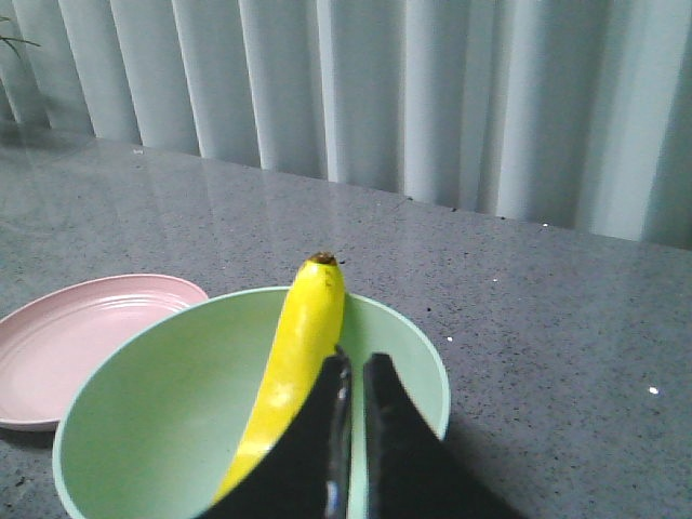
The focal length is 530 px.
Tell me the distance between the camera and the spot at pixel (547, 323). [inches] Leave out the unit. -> 18.4
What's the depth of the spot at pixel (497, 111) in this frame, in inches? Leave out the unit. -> 25.1
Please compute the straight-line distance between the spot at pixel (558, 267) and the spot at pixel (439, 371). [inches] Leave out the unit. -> 12.8
